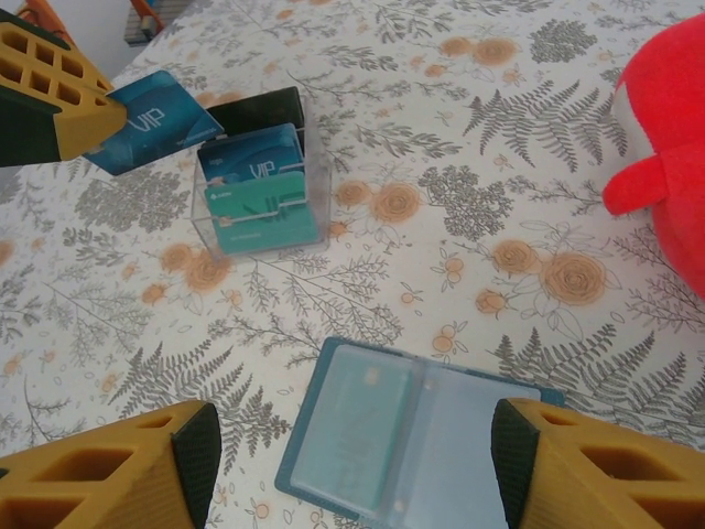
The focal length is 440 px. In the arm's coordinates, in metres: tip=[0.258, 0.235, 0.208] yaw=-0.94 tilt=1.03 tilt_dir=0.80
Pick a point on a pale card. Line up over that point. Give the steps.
Pale card: pixel (355, 433)
Going straight down, the gripper lands at: (446, 488)
Gap right in the image ≈ -0.054 m
Gap up in the image ≈ 0.033 m
Image right, in the arm's axes = (cos(yaw), sin(yaw)) = (cos(-0.94), sin(-0.94)) = (0.590, -0.808)
Image up, in the arm's axes = (-sin(yaw), cos(yaw)) = (0.808, 0.590)
Move = gap right × image right + gap up × image up = -0.054 × (0.590, -0.808) + 0.033 × (0.808, 0.590) = (-0.005, 0.063) m
Goal = tip + move = (0.258, 0.235) + (-0.005, 0.063) = (0.253, 0.298) m
Distance to move = √((-0.005)² + 0.063²) = 0.063 m
Lined up to begin with (within 0.02 m)? 0.063 ≥ 0.02, so no
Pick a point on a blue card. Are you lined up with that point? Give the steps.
Blue card: pixel (155, 120)
Going straight down, the gripper lands at: (446, 488)
Gap right in the image ≈ -0.129 m
Gap up in the image ≈ 0.180 m
Image right, in the arm's axes = (cos(yaw), sin(yaw)) = (cos(-0.94), sin(-0.94)) = (0.590, -0.808)
Image up, in the arm's axes = (-sin(yaw), cos(yaw)) = (0.808, 0.590)
Move = gap right × image right + gap up × image up = -0.129 × (0.590, -0.808) + 0.180 × (0.808, 0.590) = (0.069, 0.210) m
Goal = tip + move = (0.258, 0.235) + (0.069, 0.210) = (0.327, 0.445) m
Distance to move = √(0.069² + 0.210²) = 0.221 m
Lined up (within 0.02 m)? 0.221 ≥ 0.02, so no
